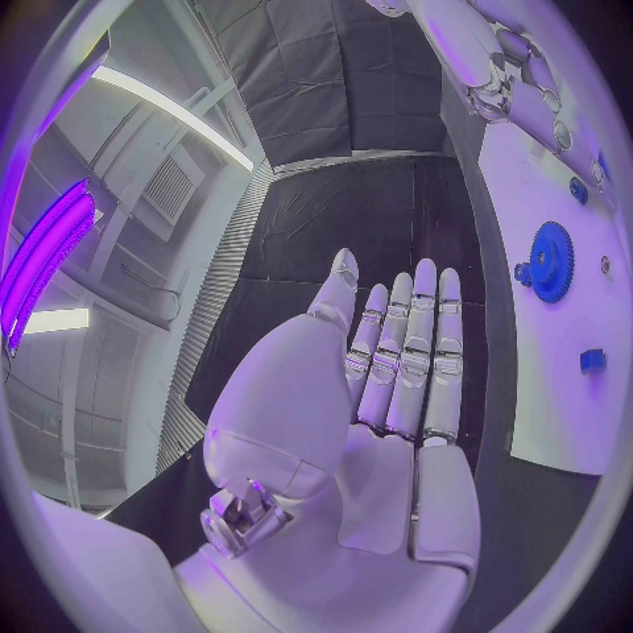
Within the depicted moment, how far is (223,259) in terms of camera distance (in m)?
1.382

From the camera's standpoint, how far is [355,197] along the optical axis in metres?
0.920

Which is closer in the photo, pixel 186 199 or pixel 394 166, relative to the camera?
pixel 394 166

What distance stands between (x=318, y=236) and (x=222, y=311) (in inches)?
29.24

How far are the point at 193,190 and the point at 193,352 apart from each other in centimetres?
160.9

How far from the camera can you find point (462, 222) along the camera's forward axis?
630 mm

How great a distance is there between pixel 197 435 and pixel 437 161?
6.885 ft

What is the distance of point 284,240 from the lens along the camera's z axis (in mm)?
1056

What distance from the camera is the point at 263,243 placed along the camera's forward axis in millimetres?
1143

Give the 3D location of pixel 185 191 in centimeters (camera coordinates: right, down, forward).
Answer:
(-158.2, -119.7, 153.0)

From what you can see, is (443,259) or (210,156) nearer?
(443,259)

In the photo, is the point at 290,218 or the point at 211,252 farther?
the point at 211,252

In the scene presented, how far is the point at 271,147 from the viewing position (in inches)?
43.08

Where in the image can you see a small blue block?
[591, 359]

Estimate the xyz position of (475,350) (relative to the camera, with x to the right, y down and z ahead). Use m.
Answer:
(0.570, 0.091, 0.504)

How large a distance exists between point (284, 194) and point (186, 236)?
127.1 centimetres

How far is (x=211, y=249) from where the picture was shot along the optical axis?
1.549 meters

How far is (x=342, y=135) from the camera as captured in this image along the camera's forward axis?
36.30 inches
